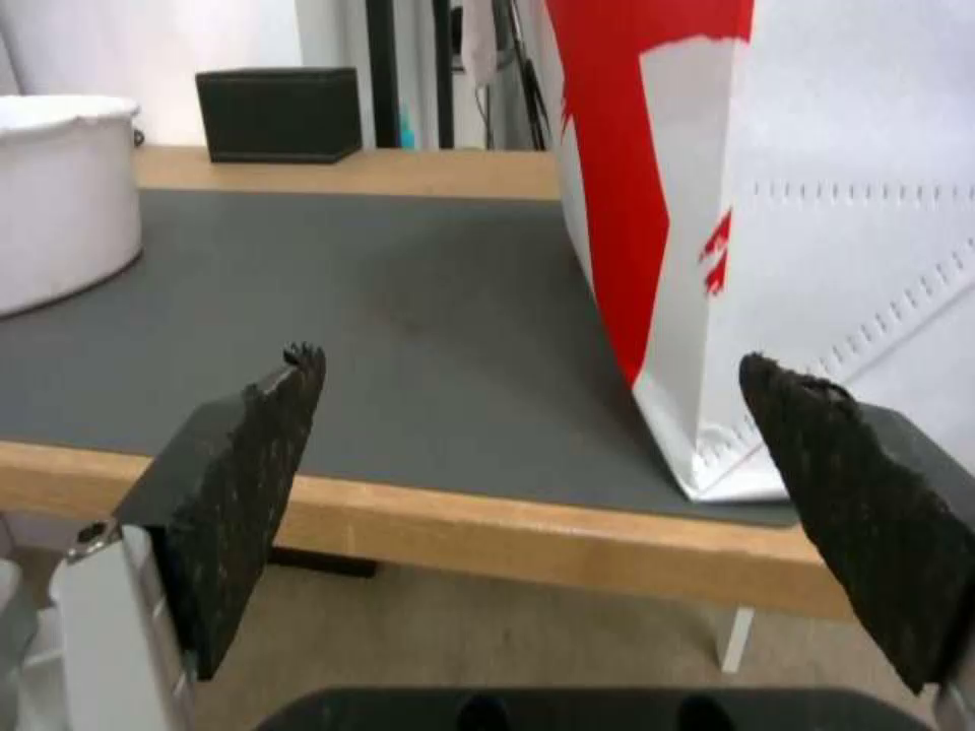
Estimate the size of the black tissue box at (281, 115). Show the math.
Real size ≈ 22.8 cm
Endpoints: (202, 115), (359, 115)
Size in the image = 359 − 202 = 157 px
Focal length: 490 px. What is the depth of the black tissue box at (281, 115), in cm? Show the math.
Distance = focal length × real size / size in the image = 490 × 22.8 / 157 = 71.2 cm
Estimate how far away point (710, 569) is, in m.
0.221
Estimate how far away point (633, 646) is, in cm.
103.4
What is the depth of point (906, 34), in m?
0.162
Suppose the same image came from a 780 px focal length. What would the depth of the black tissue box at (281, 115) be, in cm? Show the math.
Distance = focal length × real size / size in the image = 780 × 22.8 / 157 = 113.3 cm
